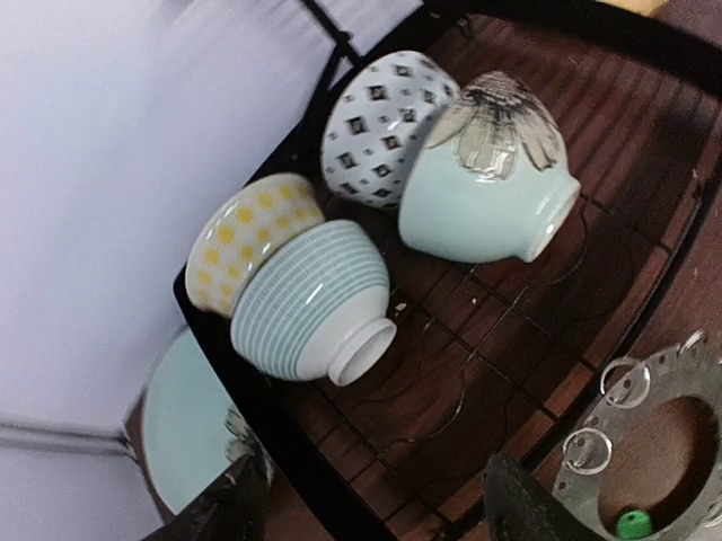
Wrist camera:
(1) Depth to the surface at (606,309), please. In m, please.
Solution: 0.21 meters
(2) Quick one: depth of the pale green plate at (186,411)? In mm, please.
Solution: 329 millimeters
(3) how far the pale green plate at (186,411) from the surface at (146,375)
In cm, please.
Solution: 12 centimeters
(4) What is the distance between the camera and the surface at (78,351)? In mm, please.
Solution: 314 millimeters
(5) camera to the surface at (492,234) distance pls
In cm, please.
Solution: 18 centimeters
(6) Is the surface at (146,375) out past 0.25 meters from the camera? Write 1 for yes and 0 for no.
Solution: 1
